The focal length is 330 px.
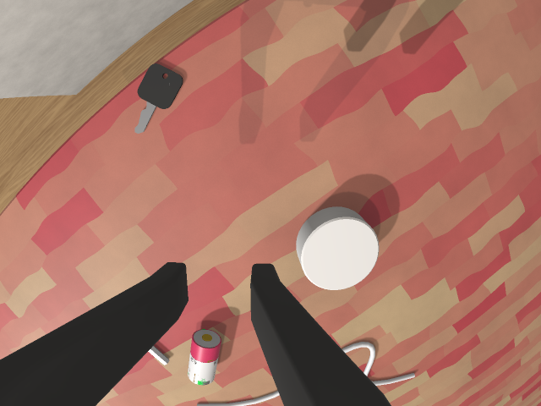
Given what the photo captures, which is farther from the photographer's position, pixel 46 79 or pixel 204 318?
pixel 46 79

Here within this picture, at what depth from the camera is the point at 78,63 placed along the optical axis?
2.364 ft

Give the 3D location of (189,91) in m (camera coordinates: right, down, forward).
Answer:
(-0.056, -0.078, 0.219)

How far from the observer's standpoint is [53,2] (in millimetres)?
414

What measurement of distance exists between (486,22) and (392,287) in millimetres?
255

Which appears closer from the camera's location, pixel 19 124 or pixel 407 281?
pixel 407 281

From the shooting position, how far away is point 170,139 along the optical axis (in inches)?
8.97

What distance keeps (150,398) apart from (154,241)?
199 millimetres

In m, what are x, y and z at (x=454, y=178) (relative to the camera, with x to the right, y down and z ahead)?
(0.159, -0.021, 0.257)

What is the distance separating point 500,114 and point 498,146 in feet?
0.097

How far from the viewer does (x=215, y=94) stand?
221 millimetres

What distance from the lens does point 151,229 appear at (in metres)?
0.247

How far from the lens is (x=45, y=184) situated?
0.747 feet

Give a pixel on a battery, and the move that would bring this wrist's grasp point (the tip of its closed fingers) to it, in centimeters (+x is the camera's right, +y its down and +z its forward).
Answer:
(204, 356), offset (-3.4, 9.5, 11.7)

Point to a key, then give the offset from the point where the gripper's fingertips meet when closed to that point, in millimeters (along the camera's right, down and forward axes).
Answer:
(157, 92), offset (-56, -113, 72)

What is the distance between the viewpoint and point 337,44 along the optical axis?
0.712ft

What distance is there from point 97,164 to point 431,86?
0.875 ft

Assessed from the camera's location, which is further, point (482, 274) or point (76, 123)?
point (76, 123)

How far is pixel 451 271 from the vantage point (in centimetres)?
28.7

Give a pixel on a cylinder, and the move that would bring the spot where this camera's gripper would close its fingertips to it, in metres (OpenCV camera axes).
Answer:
(336,248), offset (0.071, -0.003, 0.095)
